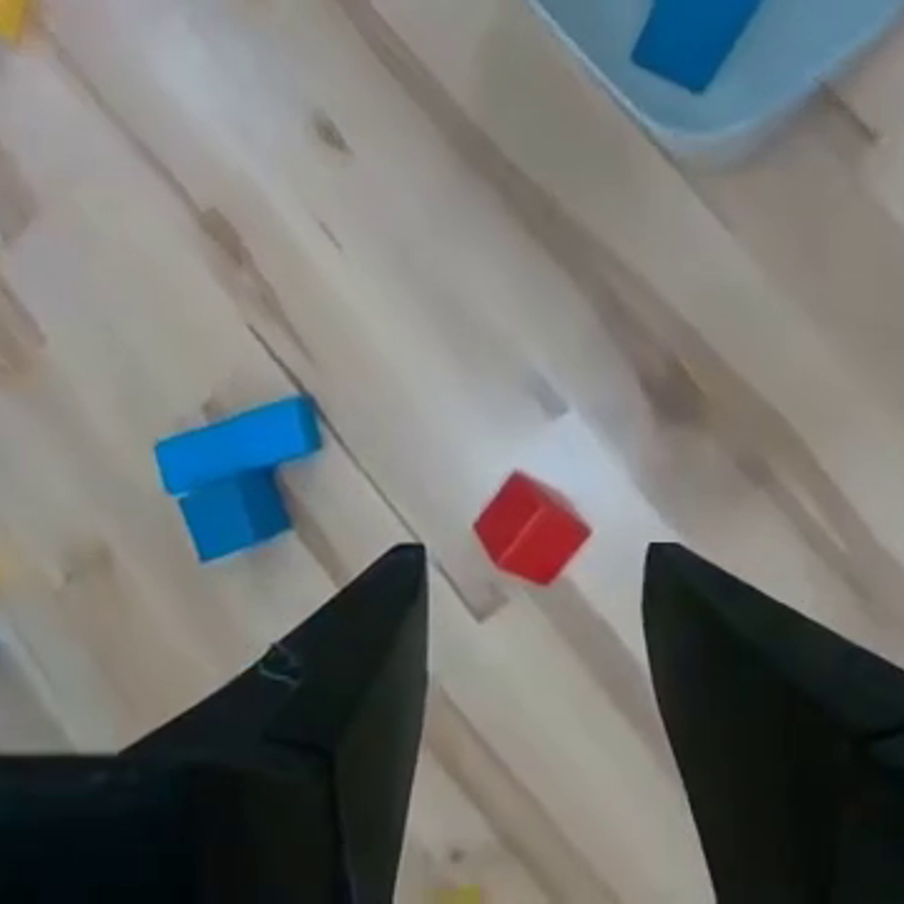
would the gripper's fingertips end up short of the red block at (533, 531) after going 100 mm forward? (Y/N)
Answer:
Y
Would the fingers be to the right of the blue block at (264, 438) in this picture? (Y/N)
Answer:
Y
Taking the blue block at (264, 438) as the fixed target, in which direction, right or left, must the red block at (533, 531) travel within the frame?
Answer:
left
